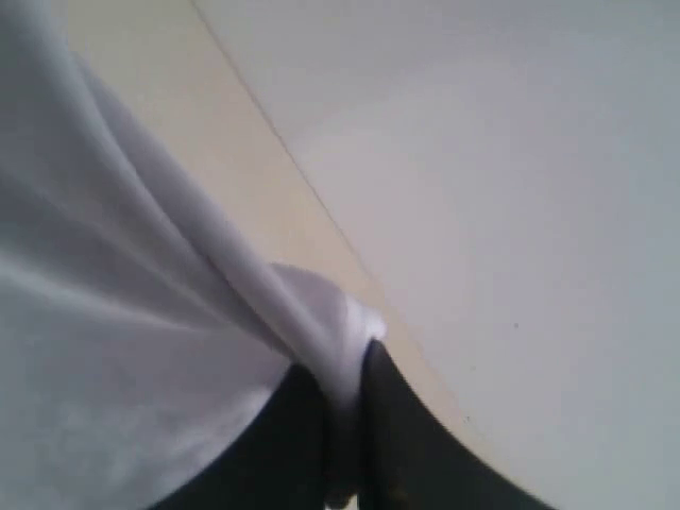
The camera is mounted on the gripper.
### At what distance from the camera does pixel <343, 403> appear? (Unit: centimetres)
Approximately 9.6 cm.

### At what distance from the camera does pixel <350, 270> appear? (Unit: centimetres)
Approximately 34.5 cm.

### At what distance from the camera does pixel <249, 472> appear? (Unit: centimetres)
Approximately 6.8 cm.

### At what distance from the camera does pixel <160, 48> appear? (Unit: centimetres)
Approximately 28.7 cm.

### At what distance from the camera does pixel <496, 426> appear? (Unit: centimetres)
Approximately 35.7 cm.

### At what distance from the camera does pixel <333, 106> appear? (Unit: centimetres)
Approximately 30.2 cm.

